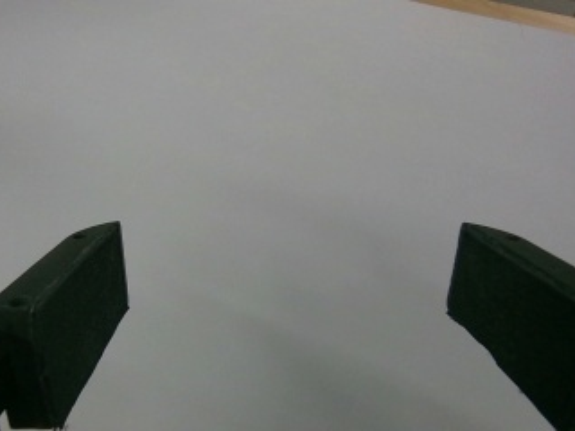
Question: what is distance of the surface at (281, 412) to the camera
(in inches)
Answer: Around 5.0 in

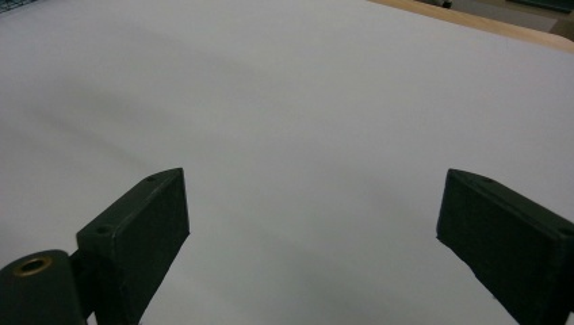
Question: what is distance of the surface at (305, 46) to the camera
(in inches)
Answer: Around 11.3 in

